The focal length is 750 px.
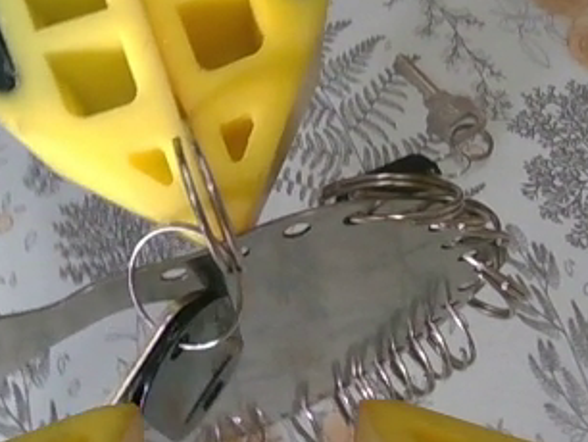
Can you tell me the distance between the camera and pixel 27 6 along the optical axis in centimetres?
9.7

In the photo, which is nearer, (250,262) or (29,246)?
(250,262)

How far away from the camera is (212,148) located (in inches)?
4.05

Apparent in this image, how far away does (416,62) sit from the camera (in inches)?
13.96

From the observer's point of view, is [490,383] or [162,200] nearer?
[162,200]

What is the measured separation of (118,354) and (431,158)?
15.5 centimetres

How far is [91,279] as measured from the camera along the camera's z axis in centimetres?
29.5

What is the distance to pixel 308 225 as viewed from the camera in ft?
0.384

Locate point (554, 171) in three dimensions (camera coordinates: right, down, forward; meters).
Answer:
(0.112, -0.022, 0.333)

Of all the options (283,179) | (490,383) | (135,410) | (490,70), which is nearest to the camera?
(135,410)

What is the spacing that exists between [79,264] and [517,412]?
175mm

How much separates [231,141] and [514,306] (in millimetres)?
218

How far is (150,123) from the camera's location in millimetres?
100

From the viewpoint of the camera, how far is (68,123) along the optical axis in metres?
0.099

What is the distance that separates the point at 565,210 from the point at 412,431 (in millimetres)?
263

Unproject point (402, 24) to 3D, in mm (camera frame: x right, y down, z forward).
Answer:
(53, -97, 365)

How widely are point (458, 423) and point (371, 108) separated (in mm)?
265

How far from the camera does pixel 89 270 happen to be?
0.296 m

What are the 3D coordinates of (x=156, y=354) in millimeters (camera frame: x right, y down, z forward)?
(-21, 20, 113)

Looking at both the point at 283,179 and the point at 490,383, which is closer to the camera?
the point at 490,383

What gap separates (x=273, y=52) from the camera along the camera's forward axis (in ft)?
0.337

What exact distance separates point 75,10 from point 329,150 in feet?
0.761

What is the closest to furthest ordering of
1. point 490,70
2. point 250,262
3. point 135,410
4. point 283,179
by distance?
1. point 135,410
2. point 250,262
3. point 283,179
4. point 490,70
